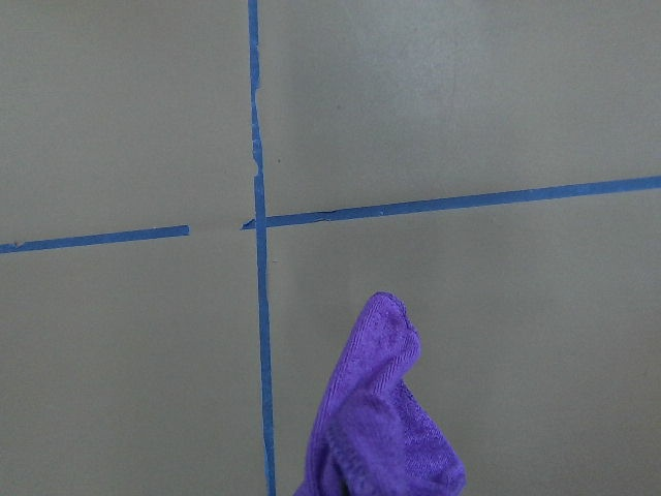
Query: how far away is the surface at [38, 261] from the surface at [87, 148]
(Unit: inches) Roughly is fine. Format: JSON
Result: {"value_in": 5}
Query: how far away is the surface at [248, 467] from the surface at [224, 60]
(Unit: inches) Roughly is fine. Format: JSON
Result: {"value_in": 15}
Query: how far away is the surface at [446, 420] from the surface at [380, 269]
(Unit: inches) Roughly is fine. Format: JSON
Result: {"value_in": 5}
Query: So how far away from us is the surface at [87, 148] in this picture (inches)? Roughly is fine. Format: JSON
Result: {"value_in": 19}
